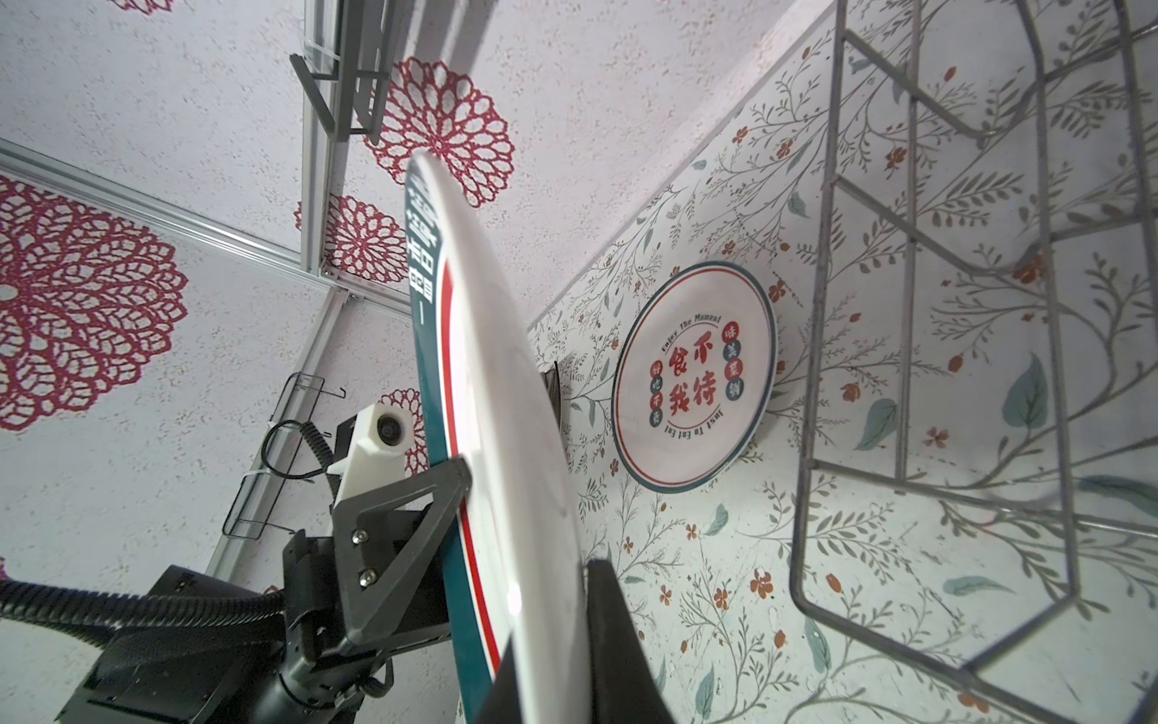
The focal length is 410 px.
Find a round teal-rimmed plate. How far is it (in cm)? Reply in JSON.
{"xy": [697, 360], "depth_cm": 38.3}
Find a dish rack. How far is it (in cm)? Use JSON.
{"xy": [962, 677], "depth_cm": 17.7}
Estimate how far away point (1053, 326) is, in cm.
18.5
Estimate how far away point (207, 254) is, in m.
0.71
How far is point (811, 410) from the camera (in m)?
0.26
